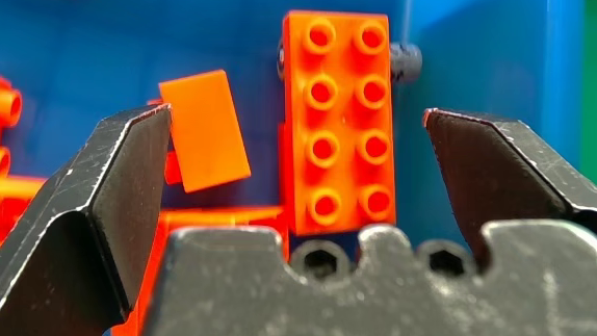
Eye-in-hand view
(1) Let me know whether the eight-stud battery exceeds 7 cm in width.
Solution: no
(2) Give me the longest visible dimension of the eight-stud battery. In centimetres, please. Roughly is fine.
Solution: 7
